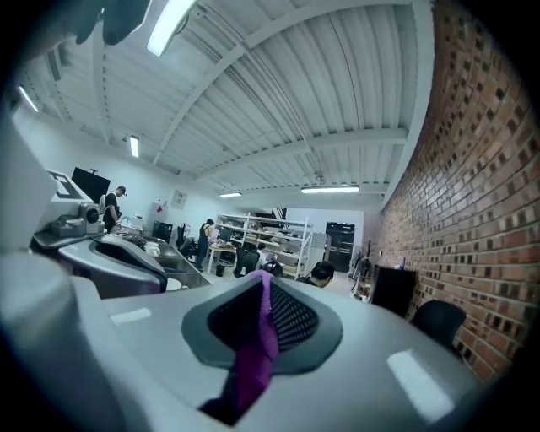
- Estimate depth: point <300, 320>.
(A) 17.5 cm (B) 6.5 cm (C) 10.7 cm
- (B) 6.5 cm
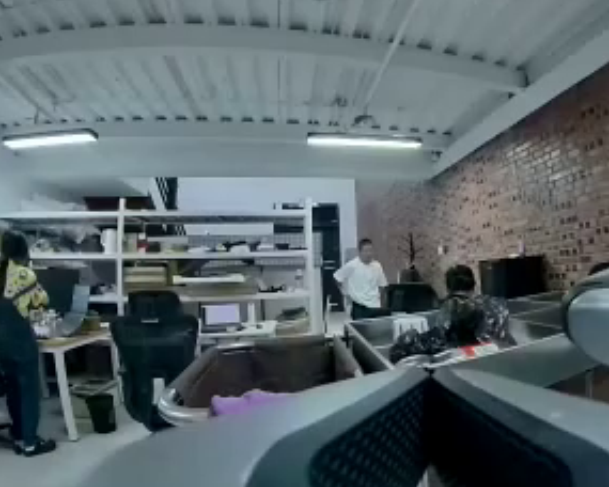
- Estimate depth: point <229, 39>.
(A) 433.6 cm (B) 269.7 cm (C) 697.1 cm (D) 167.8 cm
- (B) 269.7 cm
